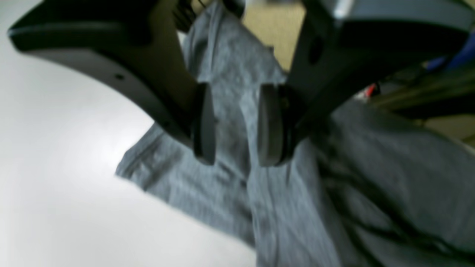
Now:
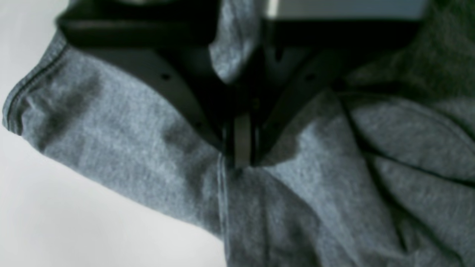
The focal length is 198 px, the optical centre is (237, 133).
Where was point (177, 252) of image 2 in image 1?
out of view
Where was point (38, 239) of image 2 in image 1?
out of view
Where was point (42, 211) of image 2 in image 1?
out of view
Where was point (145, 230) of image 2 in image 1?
out of view
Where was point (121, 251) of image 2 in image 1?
out of view
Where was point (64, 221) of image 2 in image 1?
out of view
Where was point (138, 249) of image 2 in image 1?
out of view
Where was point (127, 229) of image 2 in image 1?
out of view
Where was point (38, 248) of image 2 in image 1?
out of view
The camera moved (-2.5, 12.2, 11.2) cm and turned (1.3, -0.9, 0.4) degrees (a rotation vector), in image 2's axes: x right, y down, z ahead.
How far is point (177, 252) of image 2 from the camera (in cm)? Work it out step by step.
In image 1: out of view, so can't triangulate
Depth ≈ 11.6 cm
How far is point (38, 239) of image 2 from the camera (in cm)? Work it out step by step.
In image 1: out of view, so can't triangulate
Depth ≈ 13.1 cm
